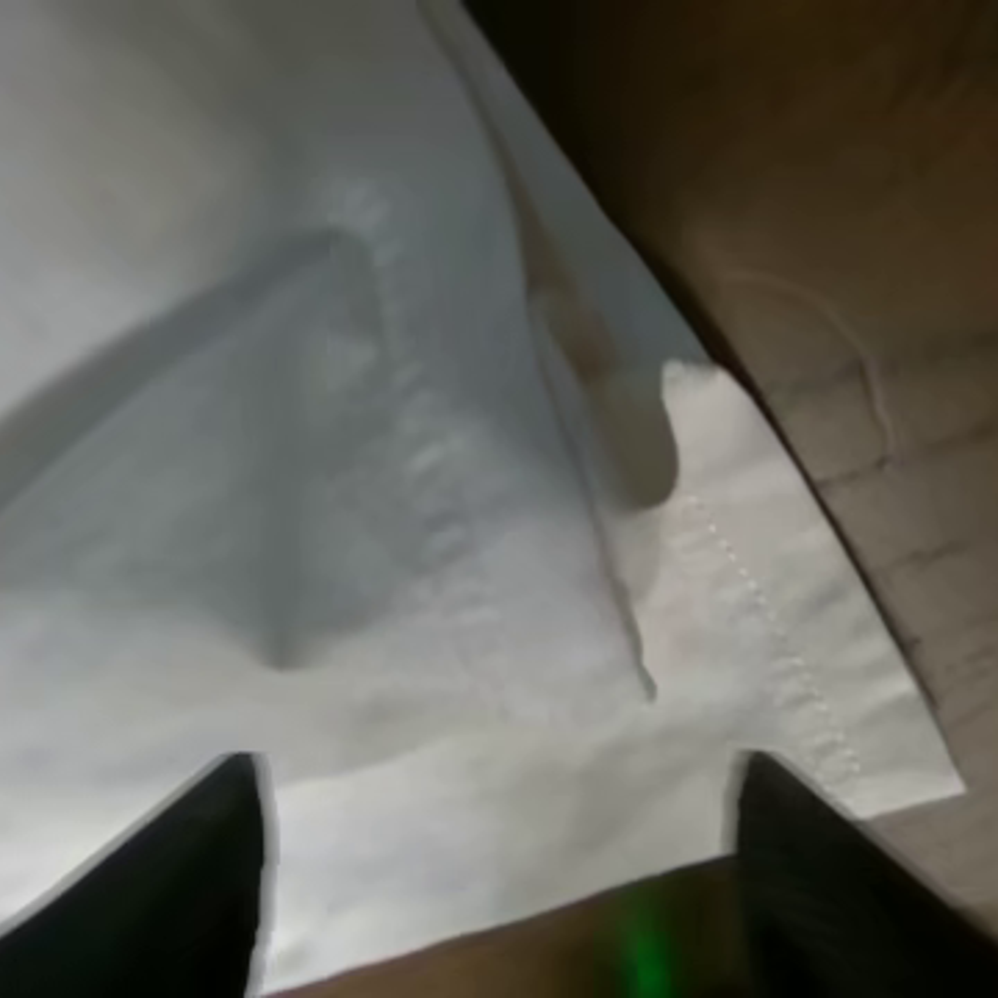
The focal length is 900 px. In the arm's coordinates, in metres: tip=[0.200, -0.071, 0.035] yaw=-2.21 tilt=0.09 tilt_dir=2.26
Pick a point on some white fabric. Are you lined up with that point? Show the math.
White fabric: pixel (192, 439)
Where the gripper would land: (504, 561)
Error right in the image: about -0.045 m
Error up in the image: about 0.020 m
Image right, in the arm's axes = (cos(yaw), sin(yaw)) = (cos(-2.21), sin(-2.21)) = (-0.597, -0.803)
Image up, in the arm's axes = (-sin(yaw), cos(yaw)) = (0.803, -0.597)
Move = error right * image right + error up * image up = -0.045 * (-0.597, -0.803) + 0.020 * (0.803, -0.597) = (0.043, 0.024) m
Goal = tip + move = (0.200, -0.071) + (0.043, 0.024) = (0.243, -0.047) m
Distance to move = sqrt(0.043^2 + 0.024^2) = 0.049 m
Lined up (within 0.02 m)? 0.049 >= 0.02, so no
